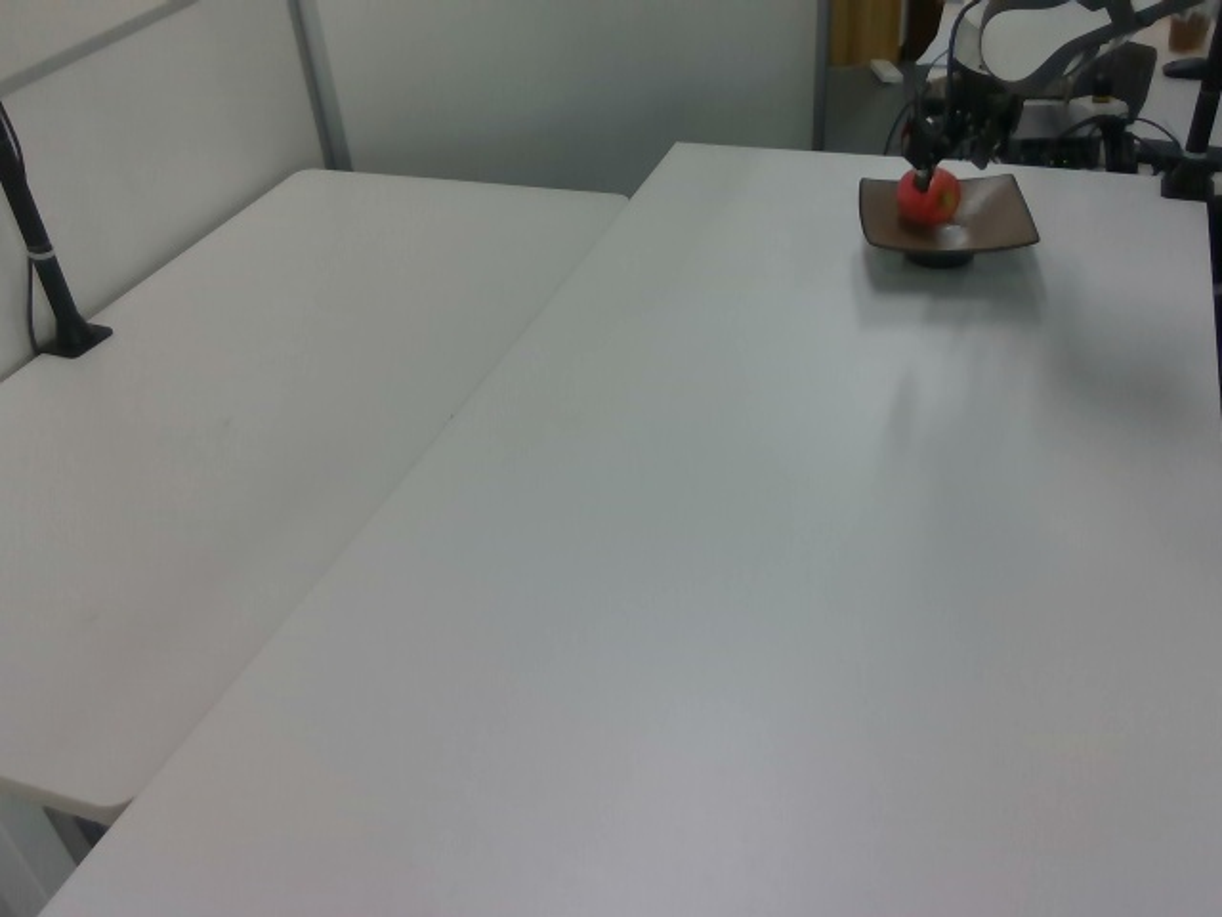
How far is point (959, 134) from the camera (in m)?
1.34
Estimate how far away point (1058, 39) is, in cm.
106.8
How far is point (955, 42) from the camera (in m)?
1.26
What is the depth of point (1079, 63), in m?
1.12
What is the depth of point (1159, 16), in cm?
99.9
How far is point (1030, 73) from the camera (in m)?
1.10
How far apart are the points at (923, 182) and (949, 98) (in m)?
0.11
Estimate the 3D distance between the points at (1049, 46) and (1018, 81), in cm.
4.6
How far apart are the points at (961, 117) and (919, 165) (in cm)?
6.8
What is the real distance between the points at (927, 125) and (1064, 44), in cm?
25.4
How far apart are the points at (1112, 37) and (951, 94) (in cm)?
27.7
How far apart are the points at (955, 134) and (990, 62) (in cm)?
21.9
